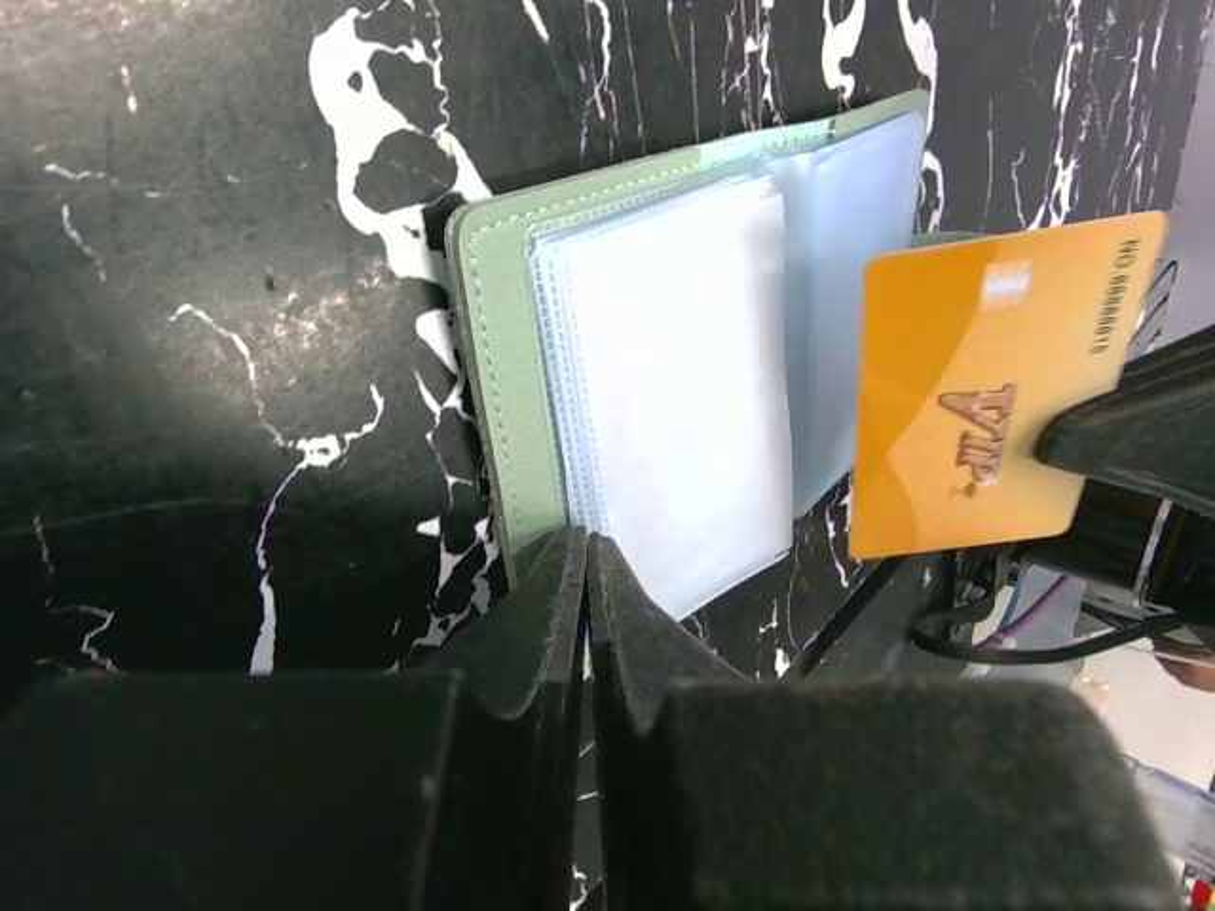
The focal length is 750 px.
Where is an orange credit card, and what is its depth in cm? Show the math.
Pixel: (993, 333)
Opposite edges: (861, 376), (1104, 391)
Apparent span = √((1104 − 861)² + (391 − 376)²) = 243 px
Actual span ≈ 5.2 cm
Depth = focal length × actual span / apparent span = 750 × 5.2 / 243 = 16.0 cm
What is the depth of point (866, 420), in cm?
16.3
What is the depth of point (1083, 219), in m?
0.36
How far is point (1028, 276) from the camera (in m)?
0.14
